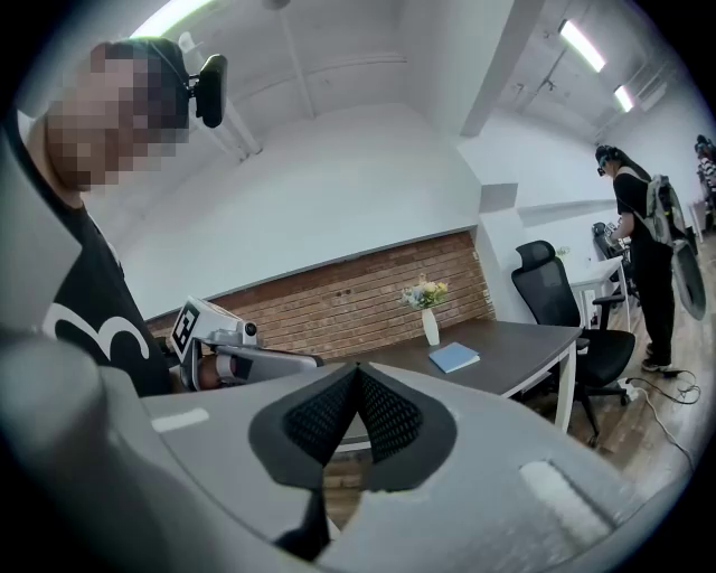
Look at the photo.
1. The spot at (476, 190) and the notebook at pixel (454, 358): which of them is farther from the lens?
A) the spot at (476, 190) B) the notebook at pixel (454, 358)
A
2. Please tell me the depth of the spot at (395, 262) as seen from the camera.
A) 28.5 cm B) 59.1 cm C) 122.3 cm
C
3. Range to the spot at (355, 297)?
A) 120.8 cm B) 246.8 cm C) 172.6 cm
A
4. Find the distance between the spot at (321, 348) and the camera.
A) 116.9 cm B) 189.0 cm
A
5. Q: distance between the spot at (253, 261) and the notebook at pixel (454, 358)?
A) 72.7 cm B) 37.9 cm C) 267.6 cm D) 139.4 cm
D
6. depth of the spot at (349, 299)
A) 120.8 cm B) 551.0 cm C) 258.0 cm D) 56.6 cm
A
